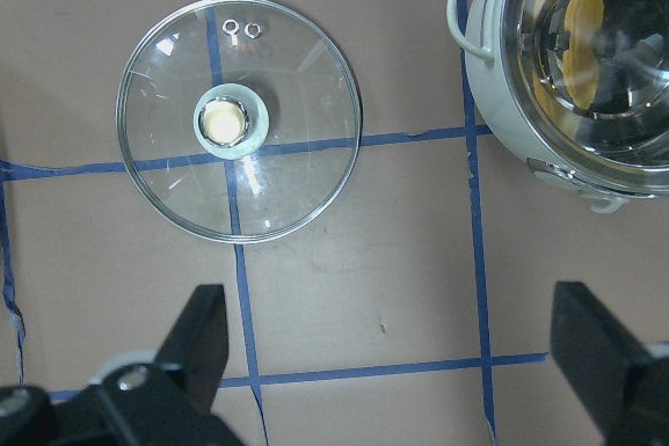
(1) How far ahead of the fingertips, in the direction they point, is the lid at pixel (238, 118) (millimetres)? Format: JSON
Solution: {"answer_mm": 310}
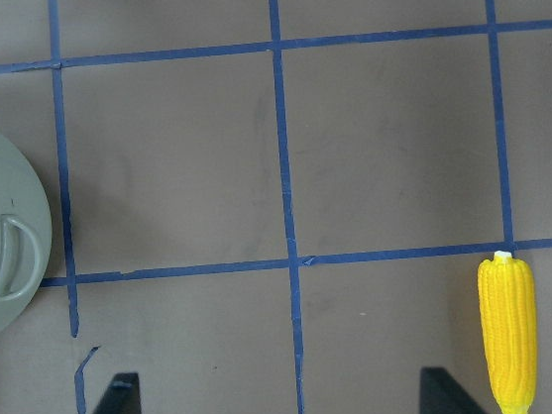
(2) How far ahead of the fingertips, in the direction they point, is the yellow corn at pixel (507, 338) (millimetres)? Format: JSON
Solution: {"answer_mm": 298}
